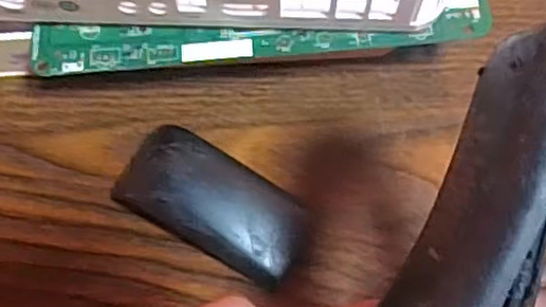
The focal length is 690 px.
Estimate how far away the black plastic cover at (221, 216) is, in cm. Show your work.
Edge pixels: (132, 155), (302, 253)
Physical span ≈ 7.0 cm
Span in the image = √((302 - 132)² + (253 - 155)²) = 196 px
Depth = focal length · physical span / span in the image = 690 · 7.0 / 196 = 24.6 cm
